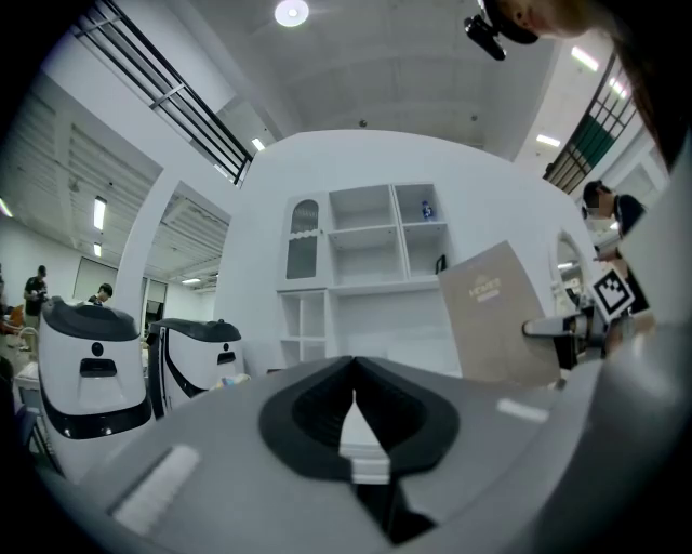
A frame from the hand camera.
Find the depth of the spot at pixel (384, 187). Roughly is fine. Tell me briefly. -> About 99 cm.
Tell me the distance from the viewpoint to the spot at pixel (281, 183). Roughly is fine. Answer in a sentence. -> I'd say 169 cm.
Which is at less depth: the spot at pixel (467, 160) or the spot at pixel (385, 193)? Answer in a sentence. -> The spot at pixel (385, 193) sits closer.
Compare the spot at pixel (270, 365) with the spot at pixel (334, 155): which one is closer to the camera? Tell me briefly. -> The spot at pixel (270, 365), it seems.
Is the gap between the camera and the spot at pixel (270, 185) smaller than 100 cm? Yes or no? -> no
